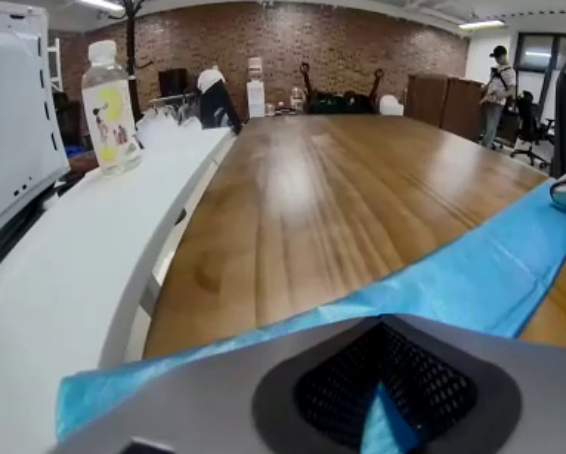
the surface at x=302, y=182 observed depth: 0.3 meters
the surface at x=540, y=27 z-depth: 1.3 meters
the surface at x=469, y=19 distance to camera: 2.4 meters
